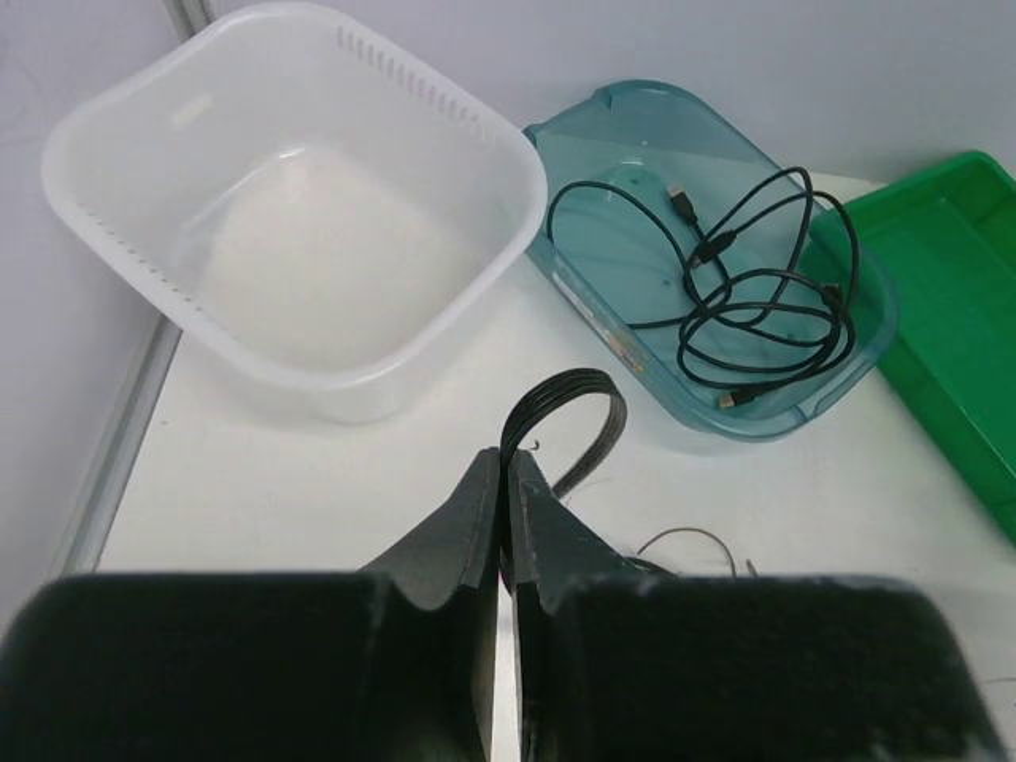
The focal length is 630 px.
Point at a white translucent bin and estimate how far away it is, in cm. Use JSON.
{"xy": [319, 205], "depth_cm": 63.6}
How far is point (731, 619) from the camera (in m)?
0.032
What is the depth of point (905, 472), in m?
0.572
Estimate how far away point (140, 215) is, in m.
0.538
